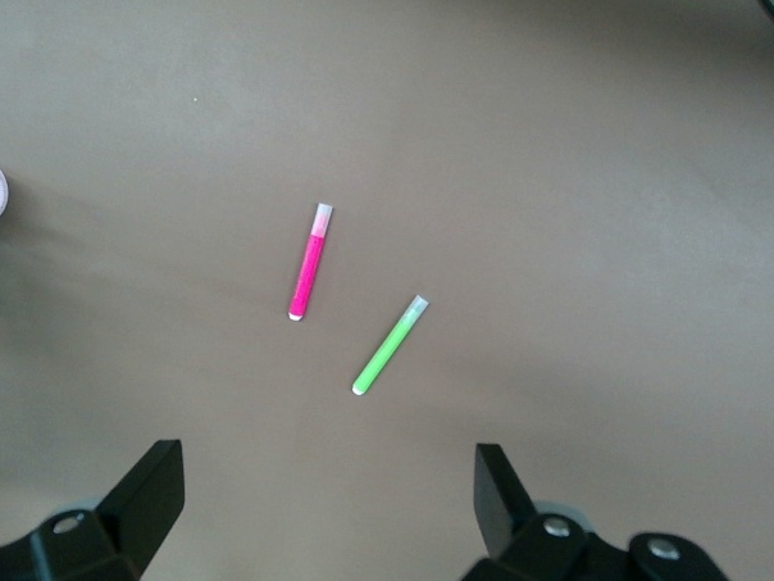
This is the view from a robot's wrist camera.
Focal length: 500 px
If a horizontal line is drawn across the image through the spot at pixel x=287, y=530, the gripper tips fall above it.
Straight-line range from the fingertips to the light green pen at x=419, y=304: 0.39m.
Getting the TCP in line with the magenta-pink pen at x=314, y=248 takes 0.04m left and 0.04m up.
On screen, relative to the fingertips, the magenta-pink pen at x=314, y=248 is higher.
